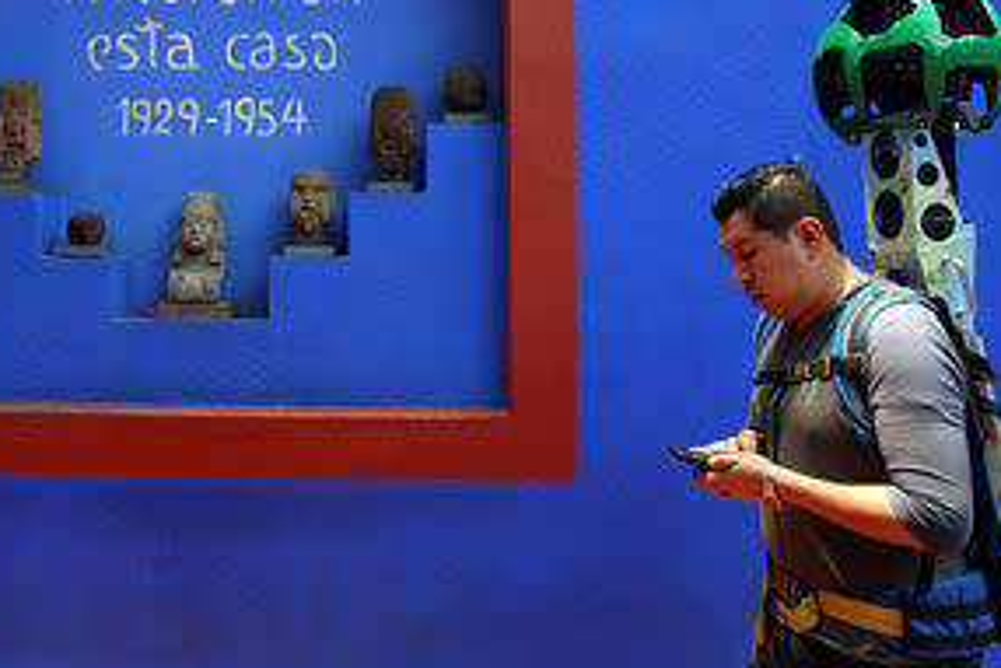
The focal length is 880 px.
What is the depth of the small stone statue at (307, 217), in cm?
325.0
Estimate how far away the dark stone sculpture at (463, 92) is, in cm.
322.1
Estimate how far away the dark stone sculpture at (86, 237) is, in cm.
323.2
